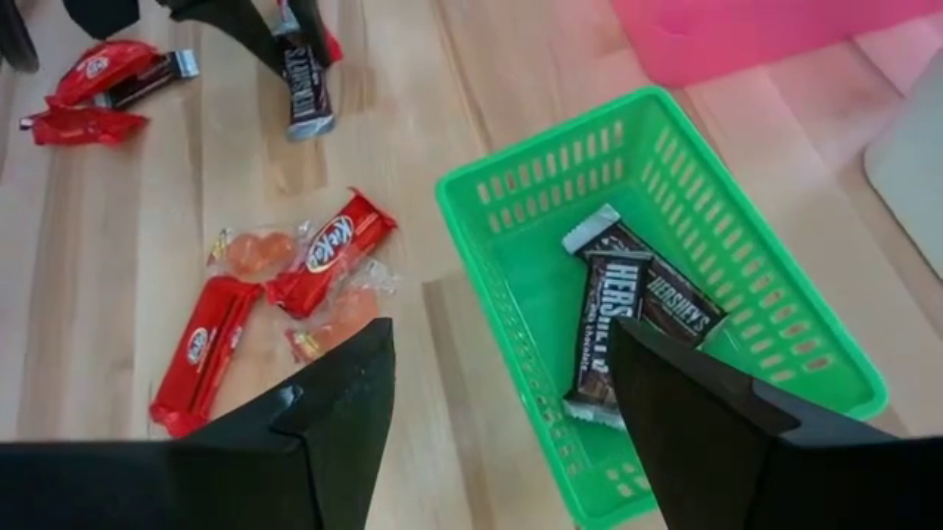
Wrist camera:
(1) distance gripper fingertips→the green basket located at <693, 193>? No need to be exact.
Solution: about 15 cm
